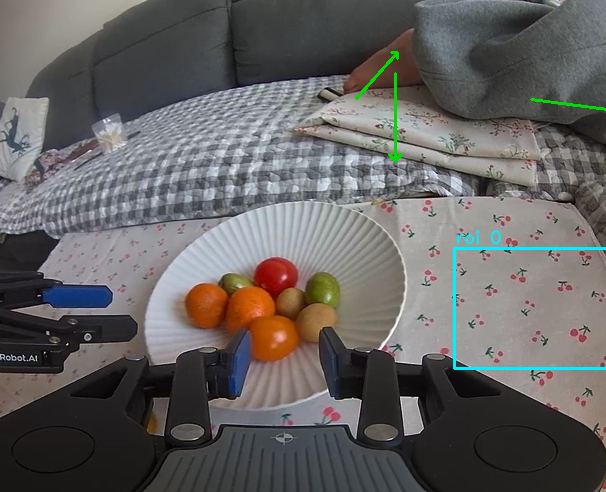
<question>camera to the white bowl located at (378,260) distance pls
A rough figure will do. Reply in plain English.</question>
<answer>The white bowl located at (378,260) sits 26 cm from the camera.</answer>
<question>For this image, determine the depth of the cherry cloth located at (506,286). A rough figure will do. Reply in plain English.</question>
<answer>Along the camera's viewing axis, the cherry cloth located at (506,286) is 24 cm out.</answer>
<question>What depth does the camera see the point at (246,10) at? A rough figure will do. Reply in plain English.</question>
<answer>Measured from the camera, the point at (246,10) is 75 cm away.</answer>
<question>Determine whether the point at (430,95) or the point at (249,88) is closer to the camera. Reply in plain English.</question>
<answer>Comparing the point at (430,95) and the point at (249,88), the smaller distance from the camera belongs to the point at (430,95).</answer>
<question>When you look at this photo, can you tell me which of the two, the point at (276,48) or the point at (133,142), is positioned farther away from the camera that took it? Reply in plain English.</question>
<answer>Ranking the point at (276,48) and the point at (133,142) by depth, the farther comes out as the point at (276,48).</answer>
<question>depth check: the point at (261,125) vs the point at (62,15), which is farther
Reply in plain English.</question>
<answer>As for the point at (261,125) and the point at (62,15), the farther away is the point at (62,15).</answer>
